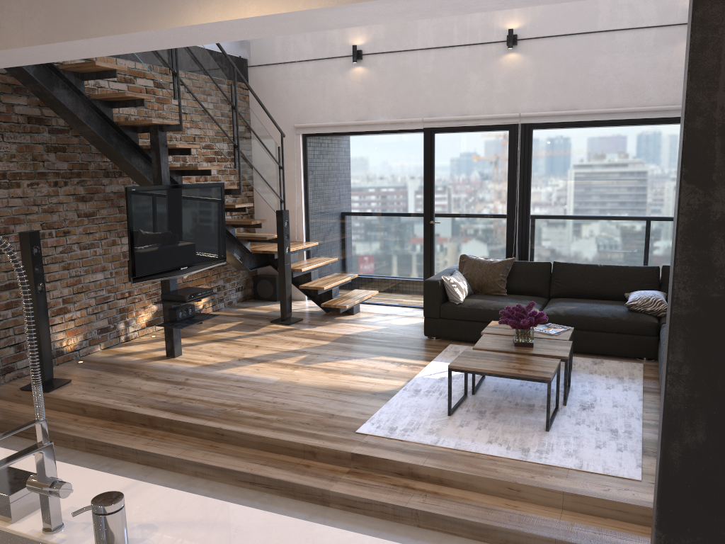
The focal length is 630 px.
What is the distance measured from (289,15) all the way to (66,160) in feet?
12.0

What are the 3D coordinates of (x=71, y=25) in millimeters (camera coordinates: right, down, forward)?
(-1328, -1165, 2861)

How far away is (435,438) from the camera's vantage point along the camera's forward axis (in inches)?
150

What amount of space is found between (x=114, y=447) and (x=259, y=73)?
5.07 meters

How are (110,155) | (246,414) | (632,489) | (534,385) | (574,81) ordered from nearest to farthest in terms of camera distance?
(632,489) < (246,414) < (534,385) < (110,155) < (574,81)

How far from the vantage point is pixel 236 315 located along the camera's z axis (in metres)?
7.13

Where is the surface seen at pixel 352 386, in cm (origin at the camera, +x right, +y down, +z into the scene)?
(-8, 79, 475)

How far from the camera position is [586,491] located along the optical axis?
3.17 meters

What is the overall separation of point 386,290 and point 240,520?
5.87 metres

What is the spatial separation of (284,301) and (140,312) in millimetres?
1452

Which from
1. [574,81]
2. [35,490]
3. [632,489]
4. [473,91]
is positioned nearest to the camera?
[35,490]

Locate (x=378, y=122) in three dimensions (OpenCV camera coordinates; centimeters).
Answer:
(18, -179, 705)

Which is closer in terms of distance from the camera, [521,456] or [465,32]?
[521,456]

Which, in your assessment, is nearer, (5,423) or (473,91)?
(5,423)

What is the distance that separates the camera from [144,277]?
4960 mm

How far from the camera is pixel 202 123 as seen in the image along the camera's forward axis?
5.45 m

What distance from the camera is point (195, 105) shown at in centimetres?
536

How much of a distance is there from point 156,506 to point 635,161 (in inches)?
228

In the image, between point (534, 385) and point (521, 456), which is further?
point (534, 385)

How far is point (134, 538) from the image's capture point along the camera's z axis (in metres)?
1.60

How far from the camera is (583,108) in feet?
20.4

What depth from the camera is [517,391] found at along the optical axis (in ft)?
15.0

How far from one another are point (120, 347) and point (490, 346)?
3.50 m
